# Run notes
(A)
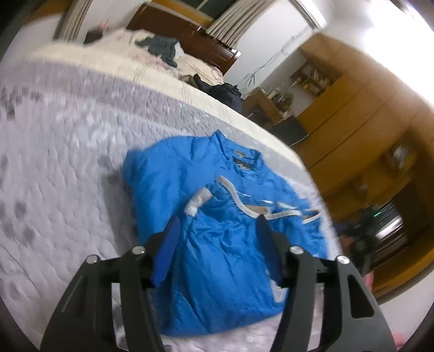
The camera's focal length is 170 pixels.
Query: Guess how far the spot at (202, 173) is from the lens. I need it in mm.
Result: 241
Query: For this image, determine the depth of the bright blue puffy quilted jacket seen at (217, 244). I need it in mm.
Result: 165
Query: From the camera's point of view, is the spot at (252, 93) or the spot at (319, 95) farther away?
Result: spot at (252, 93)
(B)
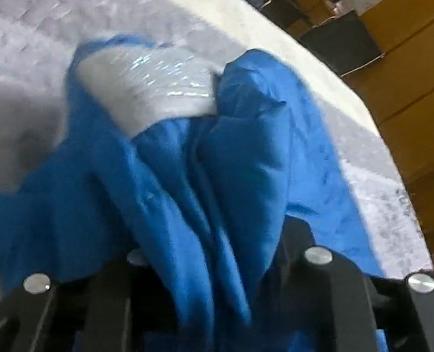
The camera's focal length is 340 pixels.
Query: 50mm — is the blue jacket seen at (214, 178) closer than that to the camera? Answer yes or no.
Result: no
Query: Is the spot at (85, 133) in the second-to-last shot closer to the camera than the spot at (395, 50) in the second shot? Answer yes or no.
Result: yes
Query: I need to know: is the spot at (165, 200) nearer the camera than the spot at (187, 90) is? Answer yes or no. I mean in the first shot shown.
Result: yes
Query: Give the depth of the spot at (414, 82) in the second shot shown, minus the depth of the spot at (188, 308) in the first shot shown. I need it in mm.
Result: 1476
